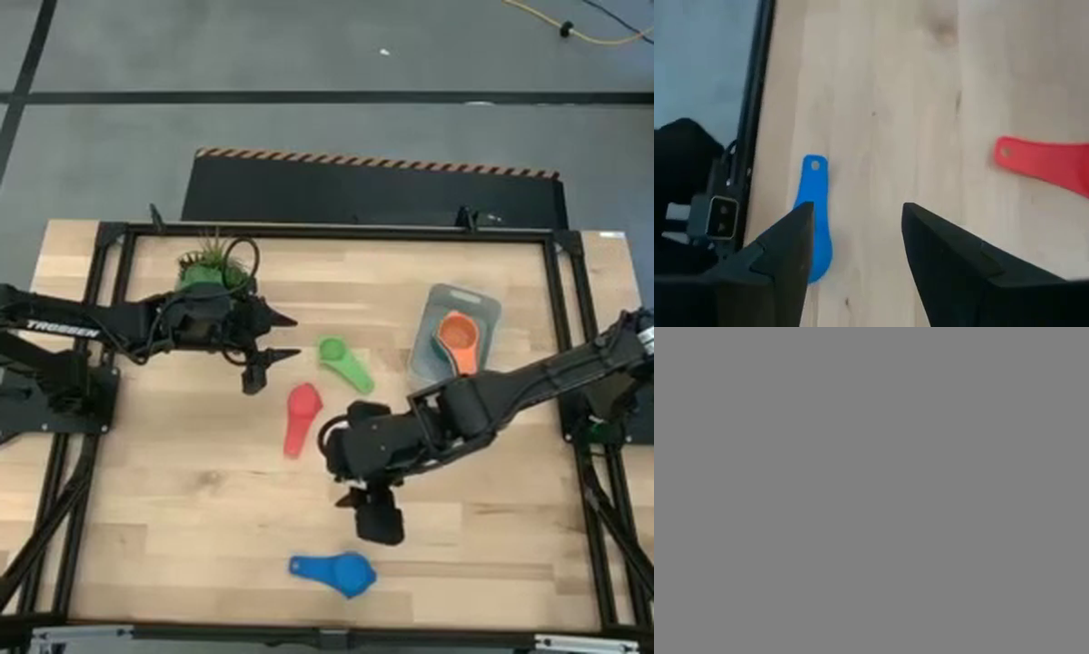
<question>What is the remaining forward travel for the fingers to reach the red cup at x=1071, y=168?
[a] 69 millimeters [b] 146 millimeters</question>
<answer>b</answer>
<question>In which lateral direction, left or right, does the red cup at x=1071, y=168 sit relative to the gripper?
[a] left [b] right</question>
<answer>b</answer>
